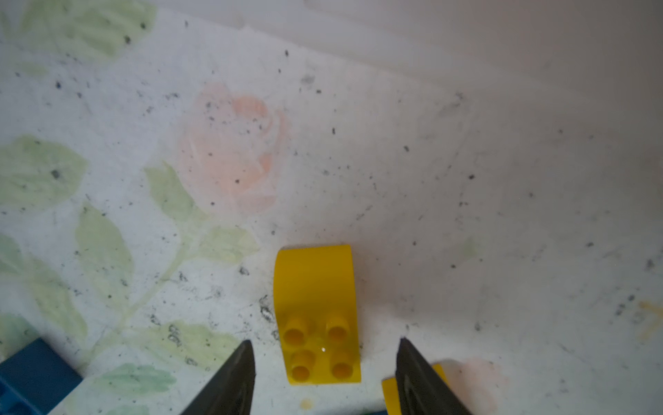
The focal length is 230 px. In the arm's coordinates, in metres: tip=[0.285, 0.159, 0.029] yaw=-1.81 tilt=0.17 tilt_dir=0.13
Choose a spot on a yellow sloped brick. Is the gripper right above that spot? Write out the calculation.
Yellow sloped brick: at (316, 315)
Where the gripper would land: (327, 347)
Offset right in the picture ≈ -0.005 m
Offset up in the picture ≈ 0.013 m
Picture right, in the arm's axes = (cos(yaw), sin(yaw)) = (cos(-1.81), sin(-1.81)) = (-0.237, -0.972)
Picture up, in the arm's axes = (-sin(yaw), cos(yaw)) = (0.972, -0.237)
Move = offset right · picture right + offset up · picture up = -0.005 · (-0.237, -0.972) + 0.013 · (0.972, -0.237) = (0.014, 0.002) m
Target = tip + move = (0.285, 0.159) + (0.014, 0.002) = (0.299, 0.161) m
Length of the move = √(0.014² + 0.002²) = 0.014 m
Lined up (within 0.02 m)? 0.014 < 0.02, so yes
